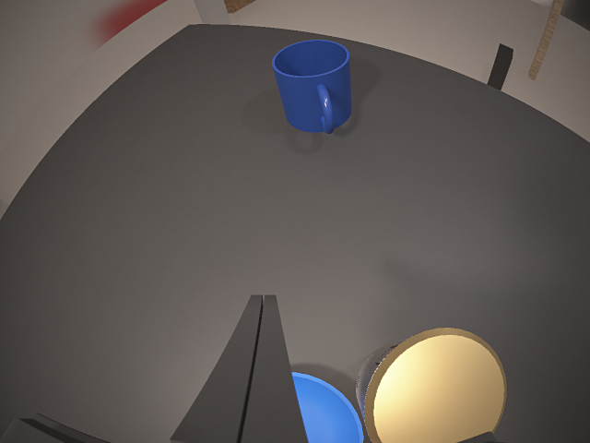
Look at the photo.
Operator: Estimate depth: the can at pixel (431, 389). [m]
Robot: About 0.104 m.
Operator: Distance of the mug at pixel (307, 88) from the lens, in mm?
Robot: Roughly 273 mm from the viewpoint.
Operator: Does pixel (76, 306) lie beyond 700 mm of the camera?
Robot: no
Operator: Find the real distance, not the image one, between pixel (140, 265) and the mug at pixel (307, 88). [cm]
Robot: Straight line: 26.4 cm.
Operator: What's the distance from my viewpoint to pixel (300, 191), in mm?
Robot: Roughly 295 mm.
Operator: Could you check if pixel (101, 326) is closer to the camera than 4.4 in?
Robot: no
